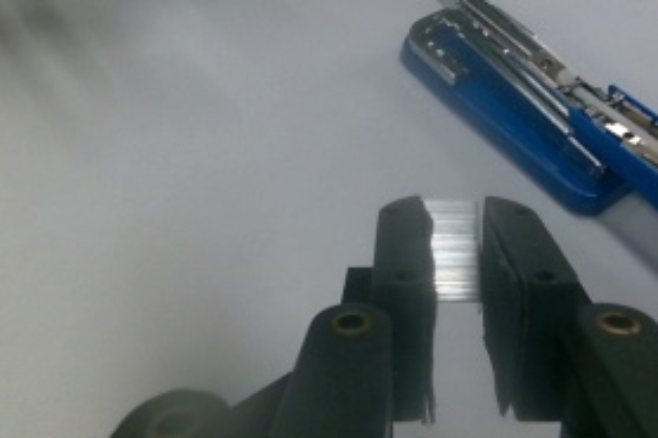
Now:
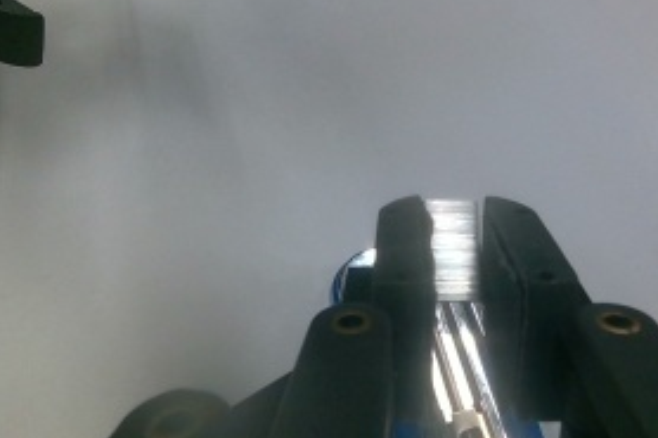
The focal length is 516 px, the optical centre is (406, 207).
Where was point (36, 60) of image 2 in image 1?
moved
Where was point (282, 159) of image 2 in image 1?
[321, 1]
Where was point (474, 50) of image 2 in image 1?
out of view
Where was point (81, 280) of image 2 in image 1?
[210, 100]
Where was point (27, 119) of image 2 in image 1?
[93, 23]
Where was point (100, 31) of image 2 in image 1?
out of view
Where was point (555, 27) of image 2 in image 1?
out of view
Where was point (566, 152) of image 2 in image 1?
out of view
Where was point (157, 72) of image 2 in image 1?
out of view
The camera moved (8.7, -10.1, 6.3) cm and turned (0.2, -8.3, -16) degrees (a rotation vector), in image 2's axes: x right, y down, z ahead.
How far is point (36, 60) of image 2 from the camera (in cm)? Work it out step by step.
Same point in image 1: it moved, so can't triangulate
Depth ≈ 17.1 cm
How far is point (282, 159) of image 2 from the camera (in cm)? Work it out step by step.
Same point in image 1: (321, 1)
Lens distortion: small
Corrected for the turn = (321, 1) rotated by (-0.2, 8.3, 16) degrees = (455, -1)
Disparity in x = 455 - 282 = 173 px
Pixels from centre = 455 - 406 = 49 px
Depth = (focal length × move right - pixels from centre × move ahead) / disparity = (516 × 8.7 - 49 × 6.3) / 173 = (4489.2 - 308.7) / 173 = 4180.5 / 173 = 24.2 cm
